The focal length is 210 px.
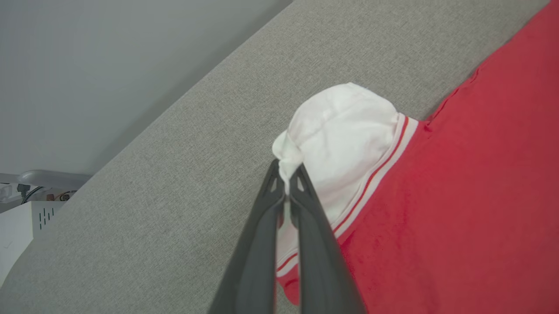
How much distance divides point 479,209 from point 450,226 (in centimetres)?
2.5

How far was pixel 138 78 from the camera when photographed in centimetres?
36.6

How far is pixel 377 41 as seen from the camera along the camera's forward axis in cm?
19.7

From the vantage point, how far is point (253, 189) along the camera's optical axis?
181mm

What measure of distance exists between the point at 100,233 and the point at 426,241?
280 millimetres

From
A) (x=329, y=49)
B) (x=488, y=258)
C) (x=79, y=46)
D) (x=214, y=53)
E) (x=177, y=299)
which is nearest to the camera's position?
(x=488, y=258)

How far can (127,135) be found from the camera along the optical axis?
0.446m

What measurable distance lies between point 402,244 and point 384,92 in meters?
0.123

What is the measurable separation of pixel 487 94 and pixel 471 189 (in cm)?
8.0

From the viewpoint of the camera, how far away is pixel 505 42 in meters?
0.182

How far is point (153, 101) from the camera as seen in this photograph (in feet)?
1.389

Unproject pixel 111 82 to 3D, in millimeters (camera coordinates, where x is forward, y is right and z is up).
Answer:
(341, -273, 111)

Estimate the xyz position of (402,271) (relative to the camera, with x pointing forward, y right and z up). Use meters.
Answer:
(0.145, 0.088, -0.086)

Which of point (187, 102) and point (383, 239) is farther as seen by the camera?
point (187, 102)

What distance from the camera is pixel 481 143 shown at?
156 mm

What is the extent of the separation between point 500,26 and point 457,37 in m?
0.046

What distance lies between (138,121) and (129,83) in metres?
0.098

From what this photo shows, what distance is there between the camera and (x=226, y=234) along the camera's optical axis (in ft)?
0.579

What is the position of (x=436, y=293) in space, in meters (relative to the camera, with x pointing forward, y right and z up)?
(0.139, 0.108, -0.098)

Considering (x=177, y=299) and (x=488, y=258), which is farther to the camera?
(x=177, y=299)

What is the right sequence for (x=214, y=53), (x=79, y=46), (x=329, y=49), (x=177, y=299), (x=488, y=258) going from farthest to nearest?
(x=214, y=53) → (x=79, y=46) → (x=329, y=49) → (x=177, y=299) → (x=488, y=258)

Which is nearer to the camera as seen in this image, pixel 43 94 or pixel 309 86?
pixel 309 86

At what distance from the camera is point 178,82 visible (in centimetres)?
42.4
